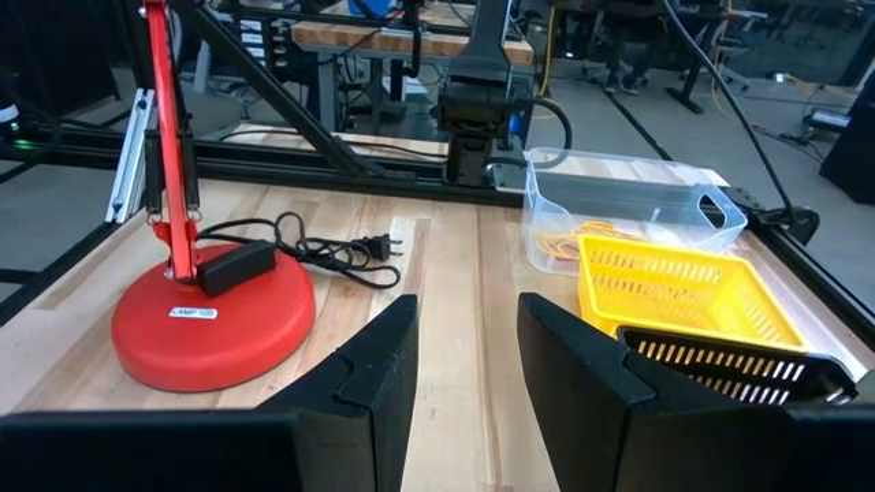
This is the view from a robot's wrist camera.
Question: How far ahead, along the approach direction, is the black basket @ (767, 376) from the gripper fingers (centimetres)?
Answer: 16.8 cm

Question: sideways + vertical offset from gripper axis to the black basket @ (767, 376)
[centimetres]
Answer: Right by 23.0 cm, down by 14.8 cm

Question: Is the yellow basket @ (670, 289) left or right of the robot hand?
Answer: Right

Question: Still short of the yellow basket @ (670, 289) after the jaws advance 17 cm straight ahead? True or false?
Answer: True

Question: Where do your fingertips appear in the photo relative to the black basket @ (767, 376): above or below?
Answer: Above

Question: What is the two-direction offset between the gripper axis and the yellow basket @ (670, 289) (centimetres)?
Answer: Right by 20.9 cm, down by 13.0 cm

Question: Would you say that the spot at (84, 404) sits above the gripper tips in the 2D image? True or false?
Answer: False

